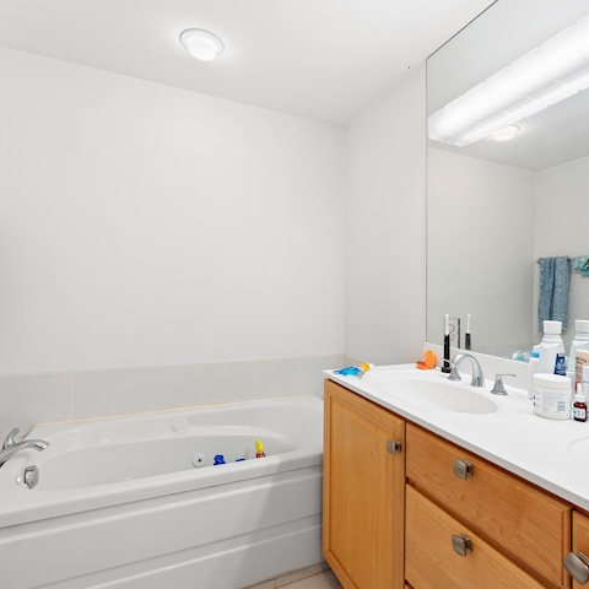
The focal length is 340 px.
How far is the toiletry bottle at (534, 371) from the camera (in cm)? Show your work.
Edge pixels: (533, 346), (531, 400)
Physical size across the line of sight ≈ 17.5 cm
Size in pixels = √((533 - 531)² + (400 - 346)²) = 54 px
Depth = focal length · physical size / size in pixels = 340 · 17.5 / 54 = 110.2 cm
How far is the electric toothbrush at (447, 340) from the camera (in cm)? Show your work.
Edge pixels: (447, 314), (445, 373)
Physical size across the line of sight ≈ 25.7 cm
Size in pixels = √((447 - 445)² + (373 - 314)²) = 59 px
Depth = focal length · physical size / size in pixels = 340 · 25.7 / 59 = 148.1 cm
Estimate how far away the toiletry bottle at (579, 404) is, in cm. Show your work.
Edge pixels: (579, 382), (579, 421)
Physical size across the line of sight ≈ 10.4 cm
Size in pixels = 421 - 382 = 39 px
Depth = focal length · physical size / size in pixels = 340 · 10.4 / 39 = 90.7 cm
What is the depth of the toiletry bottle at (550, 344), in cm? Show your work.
Edge pixels: (552, 320), (552, 374)
Physical size across the line of sight ≈ 16.8 cm
Size in pixels = 374 - 320 = 54 px
Depth = focal length · physical size / size in pixels = 340 · 16.8 / 54 = 105.8 cm
